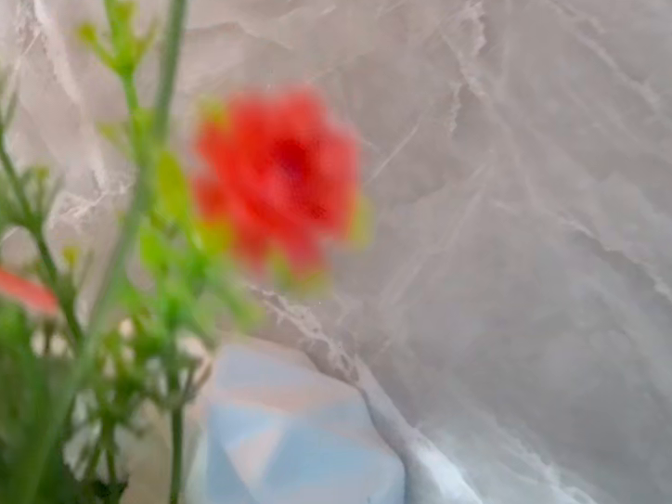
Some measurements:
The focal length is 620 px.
In camera coordinates, point (669, 151) has a depth of 151 mm.
Out of point (633, 489) and point (312, 293), the one further from the camera is point (312, 293).
The distance between the camera and point (505, 213) comes out to 162 mm.
The depth of point (478, 370) is 156 mm.
Between point (359, 64) and point (497, 329), the one that lies farther from the camera is point (359, 64).
